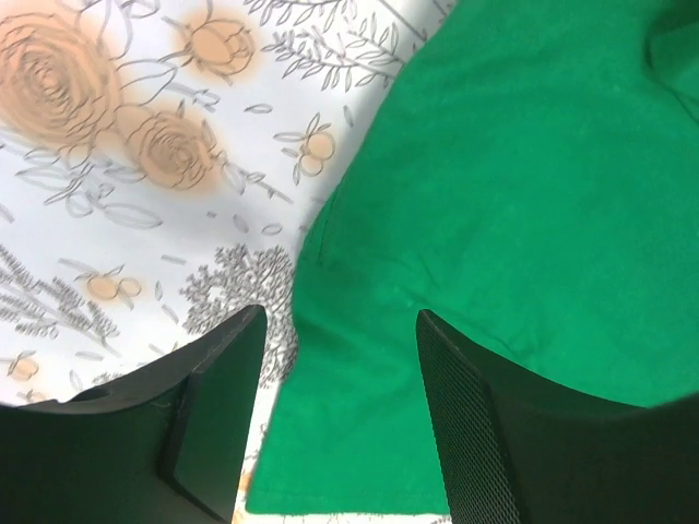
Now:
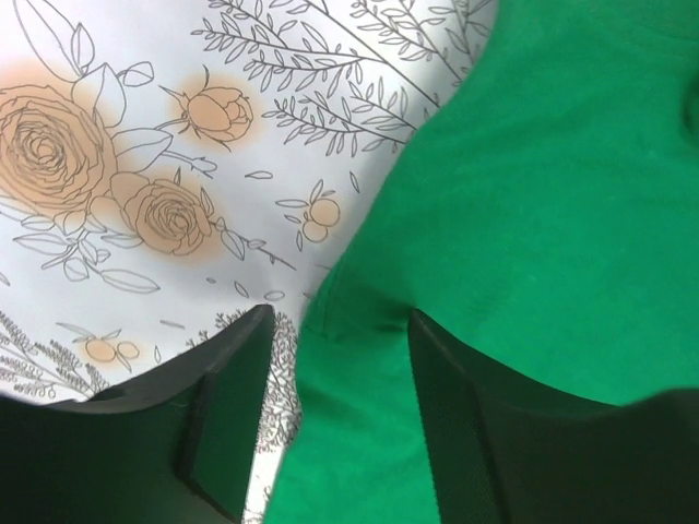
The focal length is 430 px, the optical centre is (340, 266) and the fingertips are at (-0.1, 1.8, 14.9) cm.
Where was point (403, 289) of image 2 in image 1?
[393, 221]
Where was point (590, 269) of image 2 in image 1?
[562, 200]
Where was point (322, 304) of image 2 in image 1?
[317, 237]
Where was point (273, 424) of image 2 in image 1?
[270, 359]
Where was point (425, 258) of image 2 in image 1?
[413, 189]
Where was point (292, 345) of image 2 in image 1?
[288, 279]
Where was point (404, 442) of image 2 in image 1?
[393, 374]
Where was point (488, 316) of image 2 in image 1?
[471, 246]
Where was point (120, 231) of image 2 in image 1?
[124, 165]
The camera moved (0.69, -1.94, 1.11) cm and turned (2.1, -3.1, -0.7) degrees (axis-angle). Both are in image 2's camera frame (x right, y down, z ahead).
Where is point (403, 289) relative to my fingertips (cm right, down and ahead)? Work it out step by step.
Same point in image 1: (393, 221)
Lens distortion: small
Corrected for the turn = (393, 221) rotated by (-2.1, 3.1, 0.7) degrees = (417, 237)
Shift in y = 237 - 289 = -52 px
Pixels from centre = 237 - 266 = -29 px
Depth = (focal length * move down - pixels from centre * move ahead) / shift = (430 * (-1.94) - (-29) * 1.11) / (-52) = (-834.2 - (-32.19)) / (-52) = -802.01 / (-52) = 15.4 cm
Right of the camera = (x - centre x) * depth / focal length = (403 - 340) * 15.4 / 430 = 2.3 cm
Down from the camera = (y - centre y) * depth / focal length = (289 - 266) * 15.4 / 430 = 0.8 cm
From the fingertips = (right, down, depth) - fingertips = (2.3, 0.8, 15.4) - (-0.1, 1.8, 14.9) = (2.4, -1.0, 0.5) cm
Between the fingers? maybe
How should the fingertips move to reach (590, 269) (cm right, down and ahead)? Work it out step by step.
Same point in image 1: (562, 200)
Lens distortion: small
Corrected for the turn = (562, 200) rotated by (-2.1, 3.1, 0.7) degrees = (592, 217)
Shift in y = 217 - 269 = -52 px
Pixels from centre = 217 - 266 = -49 px
Depth = (focal length * move down - pixels from centre * move ahead) / shift = (430 * (-1.94) - (-49) * 1.11) / (-52) = (-834.2 - (-54.39)) / (-52) = -779.81 / (-52) = 15.0 cm
Right of the camera = (x - centre x) * depth / focal length = (590 - 340) * 15.0 / 430 = 8.7 cm
Down from the camera = (y - centre y) * depth / focal length = (269 - 266) * 15.0 / 430 = 0.1 cm
From the fingertips = (right, down, depth) - fingertips = (8.7, 0.1, 15.0) - (-0.1, 1.8, 14.9) = (8.8, -1.7, 0.1) cm
Between the fingers? no
